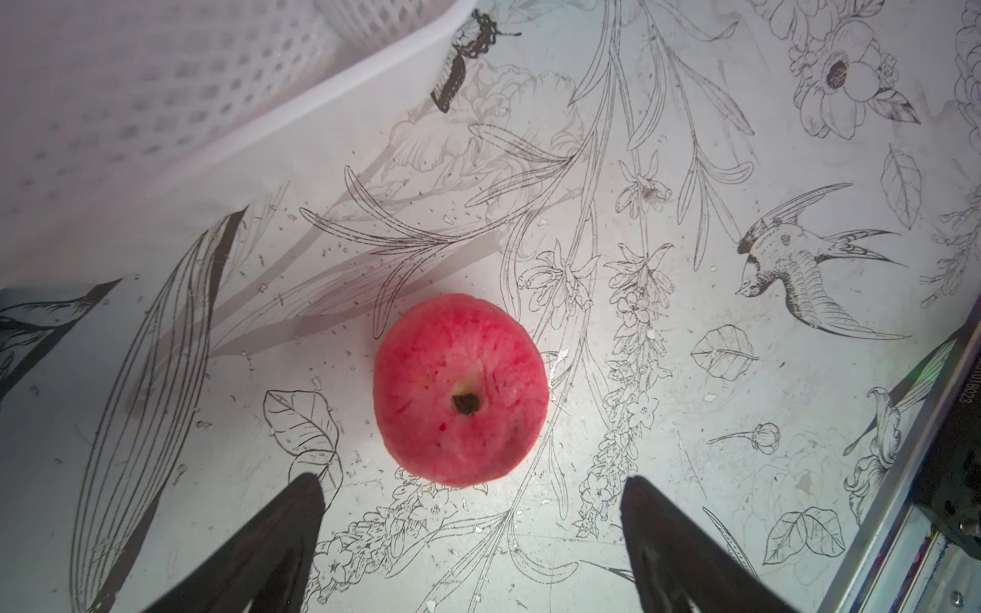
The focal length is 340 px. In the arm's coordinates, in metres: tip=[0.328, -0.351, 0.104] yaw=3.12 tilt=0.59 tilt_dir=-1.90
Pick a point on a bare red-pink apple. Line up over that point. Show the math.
Bare red-pink apple: at (461, 381)
Spot straight below the gripper: (461, 464)
Gap right in the image: about -0.001 m
Gap up in the image: about 0.026 m
Image right, in the arm's axes = (cos(yaw), sin(yaw)) = (cos(3.12), sin(3.12)) = (-1.000, 0.022)
Image up, in the arm's axes = (-sin(yaw), cos(yaw)) = (-0.022, -1.000)
Move = gap right * image right + gap up * image up = -0.001 * (-1.000, 0.022) + 0.026 * (-0.022, -1.000) = (0.000, -0.026) m
New position = tip + move = (0.328, -0.351) + (0.000, -0.026) = (0.328, -0.377) m
Distance to move = sqrt(0.000^2 + (-0.026)^2) = 0.026 m
Lined up already (within 0.02 m)? 0.026 >= 0.02, so no
